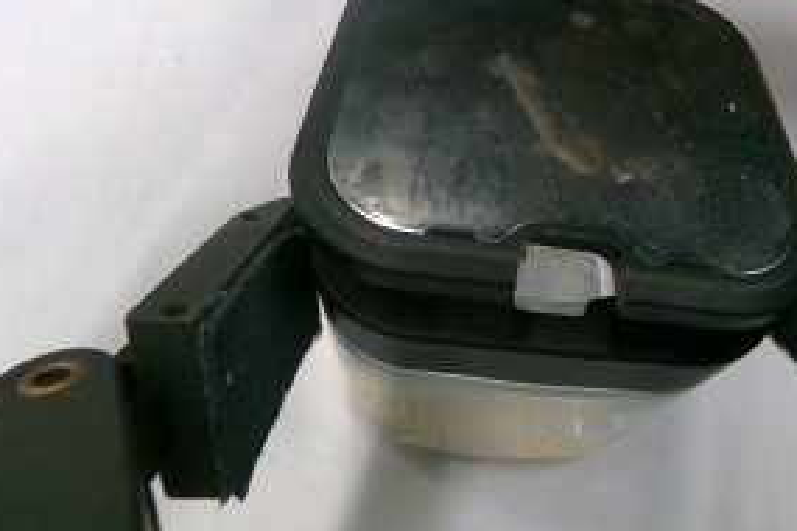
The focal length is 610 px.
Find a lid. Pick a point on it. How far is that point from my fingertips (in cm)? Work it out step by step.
Where the fingertips would meet: pixel (538, 234), depth ≈ 11.2 cm
Lid: pixel (543, 113), depth ≈ 8.7 cm
Ahead = object depth - fingertip depth = 8.7 - 11.2 = -2.5 cm
Right of the fingertips ≈ -0.1 cm
Down from the fingertips ≈ -1.8 cm
Distance = √(ahead² + right² + down²) = √((-2.5)² + (-0.1)² + (-1.8)²) = 3.1 cm
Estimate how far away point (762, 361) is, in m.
0.177
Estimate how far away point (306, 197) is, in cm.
7.7
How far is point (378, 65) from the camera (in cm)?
8.9
